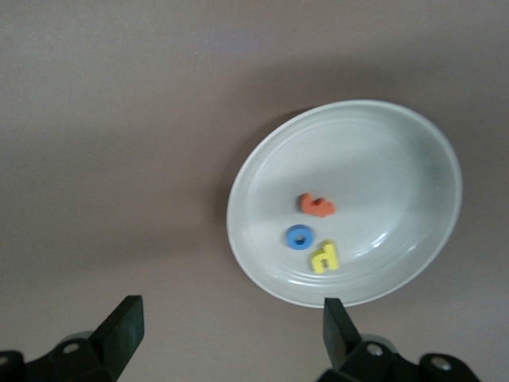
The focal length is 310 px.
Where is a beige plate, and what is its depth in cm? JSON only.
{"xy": [398, 152], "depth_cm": 25.8}
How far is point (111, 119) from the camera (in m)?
0.246
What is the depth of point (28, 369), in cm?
10.2
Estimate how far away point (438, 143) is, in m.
0.237
